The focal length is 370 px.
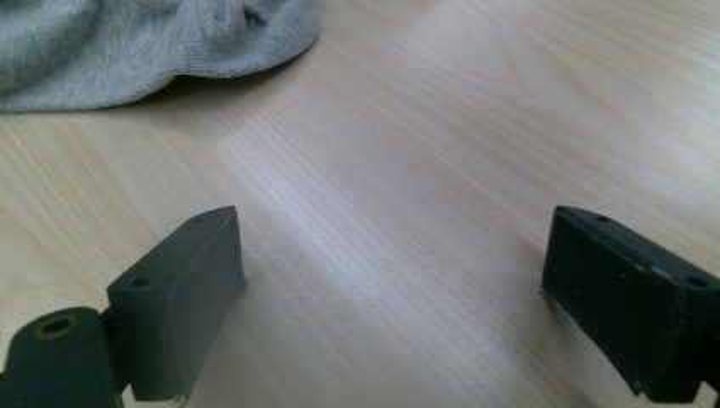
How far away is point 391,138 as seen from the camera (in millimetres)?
124

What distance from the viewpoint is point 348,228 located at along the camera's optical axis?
0.109 metres

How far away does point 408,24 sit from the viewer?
0.150 m

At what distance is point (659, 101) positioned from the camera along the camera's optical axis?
12.9 cm

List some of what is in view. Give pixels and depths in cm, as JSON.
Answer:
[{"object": "grey sock", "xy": [145, 41], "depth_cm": 14.9}]

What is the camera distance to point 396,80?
13.6 centimetres

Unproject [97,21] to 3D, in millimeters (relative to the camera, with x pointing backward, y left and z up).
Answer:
(-144, 103, 72)

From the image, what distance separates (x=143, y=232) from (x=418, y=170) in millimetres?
86

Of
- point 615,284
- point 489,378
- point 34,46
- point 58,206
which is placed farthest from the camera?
point 34,46

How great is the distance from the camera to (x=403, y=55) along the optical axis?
14.2 cm

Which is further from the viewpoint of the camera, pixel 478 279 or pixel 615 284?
pixel 478 279

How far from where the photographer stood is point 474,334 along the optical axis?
0.094m

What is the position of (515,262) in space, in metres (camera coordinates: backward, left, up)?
(-0.103, -0.044, -0.017)

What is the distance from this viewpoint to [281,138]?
0.410 ft

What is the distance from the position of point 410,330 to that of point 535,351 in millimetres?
32

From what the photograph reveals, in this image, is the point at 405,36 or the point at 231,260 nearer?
the point at 231,260

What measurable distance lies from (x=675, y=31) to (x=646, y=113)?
0.158ft

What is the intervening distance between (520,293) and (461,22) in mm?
111
